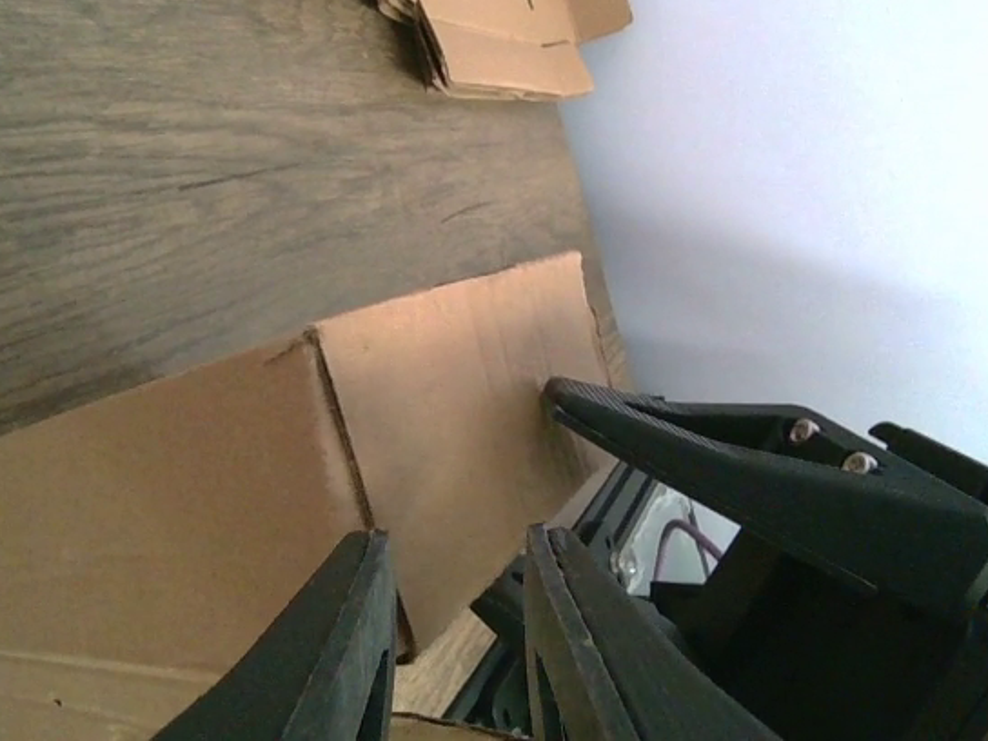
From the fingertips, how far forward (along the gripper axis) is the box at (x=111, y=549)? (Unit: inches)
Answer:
Approximately 1.5 inches
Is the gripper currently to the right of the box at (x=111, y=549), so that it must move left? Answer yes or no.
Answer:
Yes
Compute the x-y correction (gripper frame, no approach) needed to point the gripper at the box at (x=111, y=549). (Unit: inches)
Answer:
Left 2.8 inches and down 1.3 inches
